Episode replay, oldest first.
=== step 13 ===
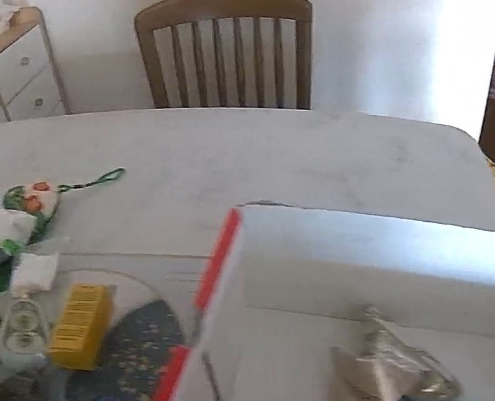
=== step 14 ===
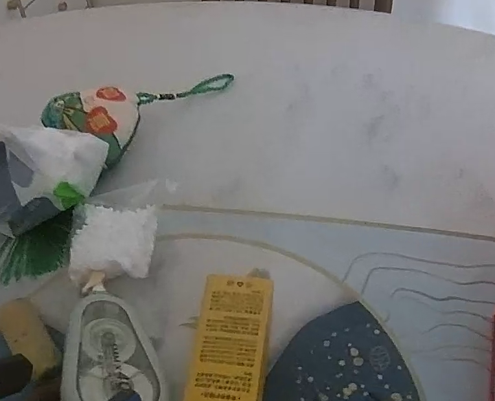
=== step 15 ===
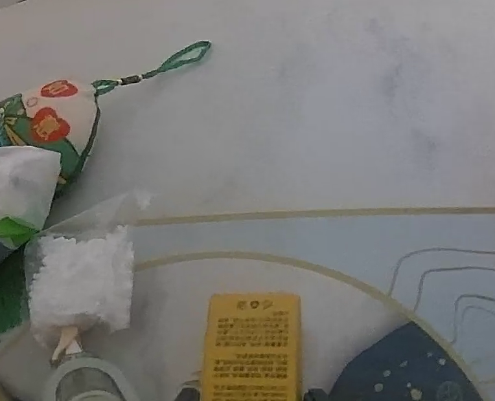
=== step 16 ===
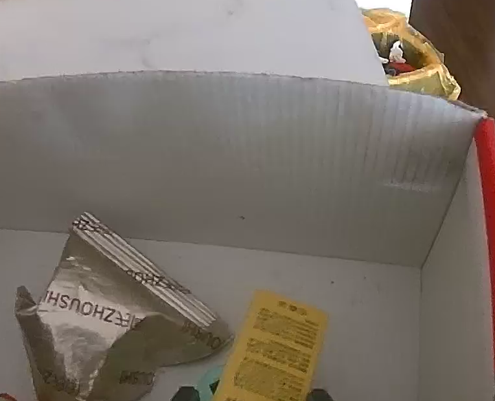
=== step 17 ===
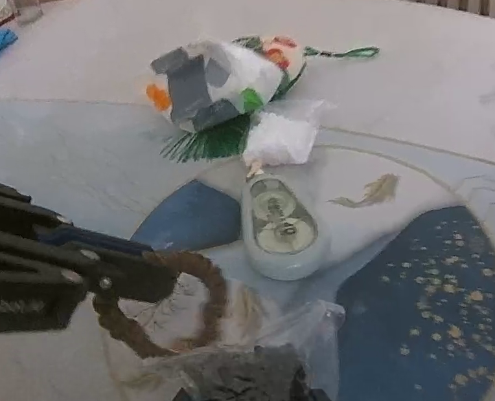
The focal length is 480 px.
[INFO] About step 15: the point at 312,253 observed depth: 21 cm
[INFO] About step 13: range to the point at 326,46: 129 cm
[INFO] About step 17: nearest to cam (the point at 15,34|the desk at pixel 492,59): The desk at pixel 492,59
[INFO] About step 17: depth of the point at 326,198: 33 cm
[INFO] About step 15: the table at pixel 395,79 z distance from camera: 27 cm
